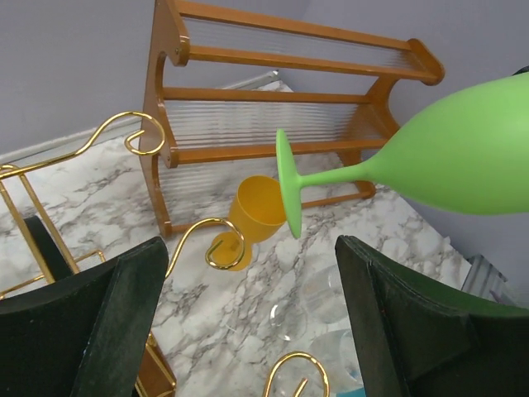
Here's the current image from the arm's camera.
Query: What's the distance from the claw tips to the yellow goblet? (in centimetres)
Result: about 34.9 centimeters
